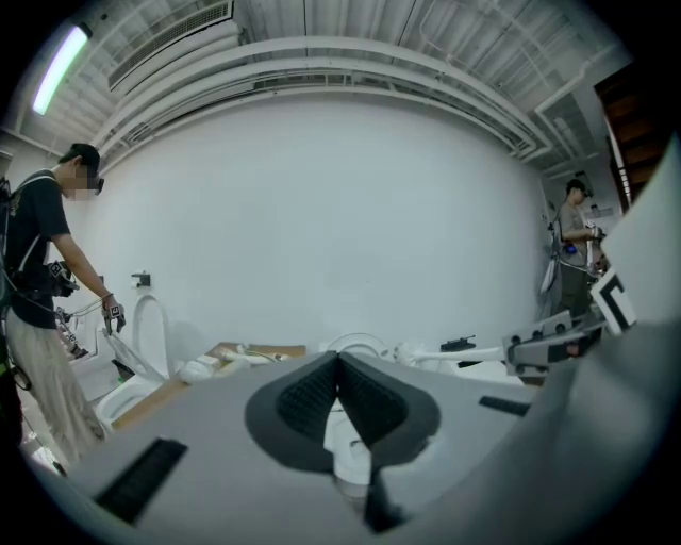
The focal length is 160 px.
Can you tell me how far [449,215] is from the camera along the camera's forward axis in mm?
994

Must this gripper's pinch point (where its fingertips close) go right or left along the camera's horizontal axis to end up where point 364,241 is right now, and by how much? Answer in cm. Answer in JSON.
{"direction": "right", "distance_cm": 14.1}

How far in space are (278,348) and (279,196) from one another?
36.01 inches

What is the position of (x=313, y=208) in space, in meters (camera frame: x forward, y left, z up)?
(0.912, 0.155, 0.385)

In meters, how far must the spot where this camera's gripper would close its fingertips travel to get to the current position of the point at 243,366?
0.726

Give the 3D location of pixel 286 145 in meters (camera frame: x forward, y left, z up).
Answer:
(0.893, 0.355, 0.863)

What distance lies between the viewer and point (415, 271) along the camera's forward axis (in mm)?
970

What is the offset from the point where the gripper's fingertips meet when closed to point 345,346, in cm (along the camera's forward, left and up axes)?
(59.6, -1.9, -28.9)

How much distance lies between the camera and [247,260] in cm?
88.1

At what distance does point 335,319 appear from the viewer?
927 millimetres

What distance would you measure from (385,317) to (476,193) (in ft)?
4.189

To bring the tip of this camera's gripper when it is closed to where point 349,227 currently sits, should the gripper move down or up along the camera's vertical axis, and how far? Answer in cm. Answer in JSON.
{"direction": "up", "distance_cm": 32.3}

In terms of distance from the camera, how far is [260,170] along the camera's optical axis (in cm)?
88.1

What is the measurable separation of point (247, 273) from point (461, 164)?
182.7cm

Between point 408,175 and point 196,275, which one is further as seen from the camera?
point 408,175

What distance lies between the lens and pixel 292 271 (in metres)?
0.904

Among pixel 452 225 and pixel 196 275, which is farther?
pixel 452 225

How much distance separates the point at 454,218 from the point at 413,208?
359 millimetres

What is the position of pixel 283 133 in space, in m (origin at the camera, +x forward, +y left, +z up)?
(0.889, 0.392, 0.980)

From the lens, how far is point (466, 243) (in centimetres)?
100.8

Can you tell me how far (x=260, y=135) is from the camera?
0.874m

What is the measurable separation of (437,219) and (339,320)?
0.943 metres

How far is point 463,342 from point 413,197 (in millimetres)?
1128

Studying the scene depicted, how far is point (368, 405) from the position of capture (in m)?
0.071
